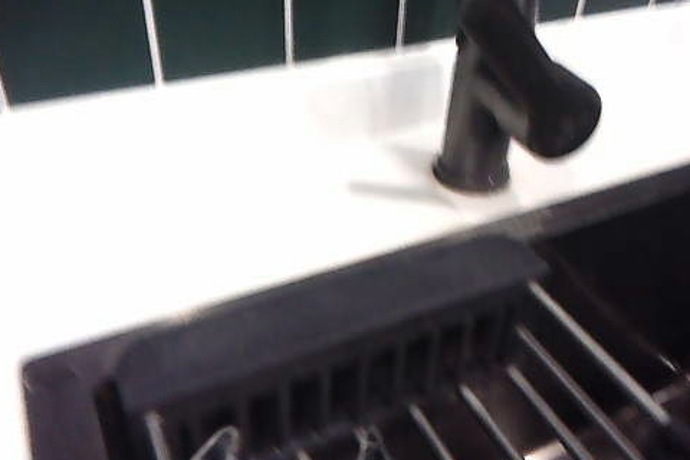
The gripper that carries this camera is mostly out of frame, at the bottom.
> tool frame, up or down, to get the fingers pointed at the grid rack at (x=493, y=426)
down
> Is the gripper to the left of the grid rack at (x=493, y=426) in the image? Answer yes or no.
yes
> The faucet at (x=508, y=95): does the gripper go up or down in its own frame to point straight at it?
down
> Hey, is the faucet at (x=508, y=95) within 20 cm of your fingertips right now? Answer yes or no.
no
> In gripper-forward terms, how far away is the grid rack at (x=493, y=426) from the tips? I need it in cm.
17.3
